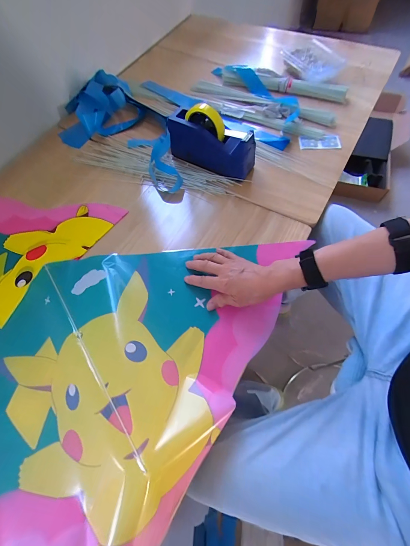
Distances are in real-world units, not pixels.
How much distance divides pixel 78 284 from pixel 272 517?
1.569ft

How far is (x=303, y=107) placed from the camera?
674 millimetres

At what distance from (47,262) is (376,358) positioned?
0.65 metres

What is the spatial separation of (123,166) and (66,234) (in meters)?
0.22

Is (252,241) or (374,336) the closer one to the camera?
(374,336)

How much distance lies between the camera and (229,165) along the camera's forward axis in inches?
22.56

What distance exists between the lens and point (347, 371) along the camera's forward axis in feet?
1.62

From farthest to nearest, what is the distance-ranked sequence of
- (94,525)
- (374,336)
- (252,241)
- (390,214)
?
(390,214) → (252,241) → (374,336) → (94,525)

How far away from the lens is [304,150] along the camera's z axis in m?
0.63

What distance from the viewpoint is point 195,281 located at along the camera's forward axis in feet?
1.57

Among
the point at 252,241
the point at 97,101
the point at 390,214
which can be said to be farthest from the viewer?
the point at 390,214

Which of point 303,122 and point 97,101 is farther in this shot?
point 97,101

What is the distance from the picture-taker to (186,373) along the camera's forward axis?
1.354 feet

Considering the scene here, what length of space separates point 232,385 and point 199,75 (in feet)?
3.30

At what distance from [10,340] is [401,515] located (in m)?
0.63

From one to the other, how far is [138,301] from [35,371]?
0.20m

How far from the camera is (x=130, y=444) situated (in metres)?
0.33

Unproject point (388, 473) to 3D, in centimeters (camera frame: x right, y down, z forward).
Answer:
(22.8, 25.1, 32.1)

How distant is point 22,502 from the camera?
1.141 ft

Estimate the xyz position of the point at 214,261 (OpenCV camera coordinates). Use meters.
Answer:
(0.018, -0.020, 0.471)

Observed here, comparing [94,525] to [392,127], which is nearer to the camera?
[94,525]

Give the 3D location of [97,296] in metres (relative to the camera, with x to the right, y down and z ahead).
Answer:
(-0.198, 0.044, 0.472)

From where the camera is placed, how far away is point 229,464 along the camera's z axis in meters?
0.38
